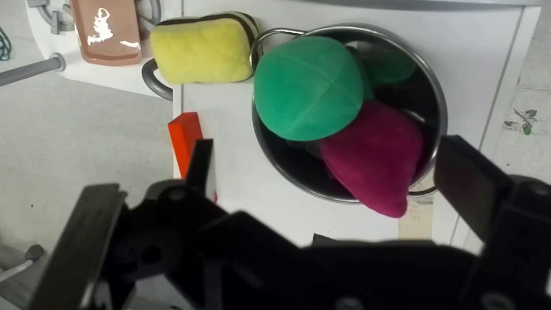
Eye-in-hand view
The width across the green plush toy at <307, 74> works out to 6.0 cm.
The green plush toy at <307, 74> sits 21.5 cm from the camera.
